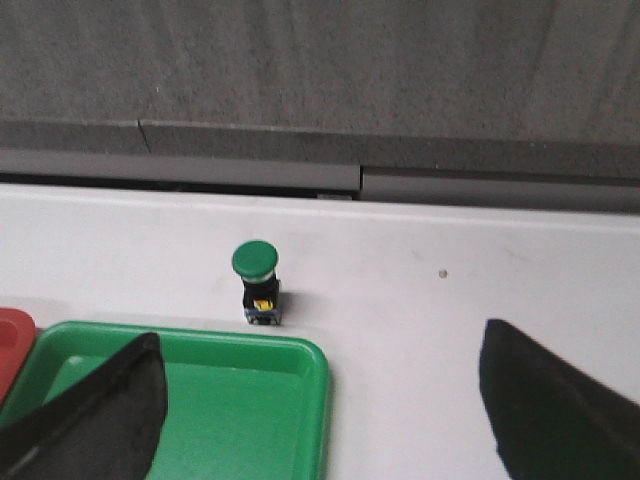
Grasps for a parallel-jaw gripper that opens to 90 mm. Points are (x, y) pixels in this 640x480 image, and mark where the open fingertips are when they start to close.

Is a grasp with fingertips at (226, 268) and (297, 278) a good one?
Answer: Yes

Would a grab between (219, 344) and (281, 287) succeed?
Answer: No

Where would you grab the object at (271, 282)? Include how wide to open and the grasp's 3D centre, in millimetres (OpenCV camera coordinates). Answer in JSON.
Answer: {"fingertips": [[224, 288], [293, 273]], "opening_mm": 60, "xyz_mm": [-49, 45, 422]}

